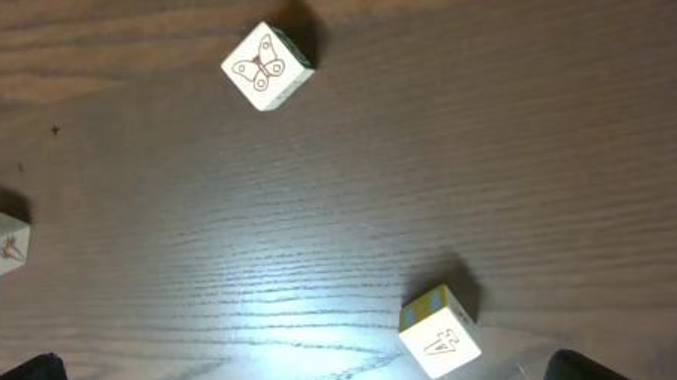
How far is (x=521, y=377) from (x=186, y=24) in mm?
267

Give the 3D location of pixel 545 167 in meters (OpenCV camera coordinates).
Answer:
(0.102, -0.011, 0.250)

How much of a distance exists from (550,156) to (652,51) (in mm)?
62

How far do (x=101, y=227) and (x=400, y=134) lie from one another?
0.630 feet

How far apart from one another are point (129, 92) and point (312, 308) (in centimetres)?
16.5

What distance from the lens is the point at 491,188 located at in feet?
0.840

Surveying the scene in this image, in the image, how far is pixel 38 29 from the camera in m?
0.275

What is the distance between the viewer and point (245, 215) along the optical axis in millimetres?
279

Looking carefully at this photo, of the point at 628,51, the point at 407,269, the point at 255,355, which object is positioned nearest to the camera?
the point at 628,51

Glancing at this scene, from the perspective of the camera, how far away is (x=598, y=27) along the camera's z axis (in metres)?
0.235

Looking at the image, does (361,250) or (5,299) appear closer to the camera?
(361,250)

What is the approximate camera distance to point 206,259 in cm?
28.8

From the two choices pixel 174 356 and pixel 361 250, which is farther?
pixel 174 356

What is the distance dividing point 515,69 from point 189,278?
215mm

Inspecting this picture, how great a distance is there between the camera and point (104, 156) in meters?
0.285

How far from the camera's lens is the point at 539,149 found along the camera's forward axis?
249 millimetres

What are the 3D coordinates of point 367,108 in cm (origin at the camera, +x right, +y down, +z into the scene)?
(1.4, -4.2, 25.7)

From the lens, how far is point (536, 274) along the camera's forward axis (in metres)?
0.261

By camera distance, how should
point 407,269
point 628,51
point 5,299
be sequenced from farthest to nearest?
point 5,299
point 407,269
point 628,51

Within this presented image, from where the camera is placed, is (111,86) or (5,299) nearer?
(111,86)

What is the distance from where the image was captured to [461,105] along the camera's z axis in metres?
0.250

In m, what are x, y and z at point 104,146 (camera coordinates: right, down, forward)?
(-0.141, -0.026, 0.283)

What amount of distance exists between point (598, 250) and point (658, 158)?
51mm
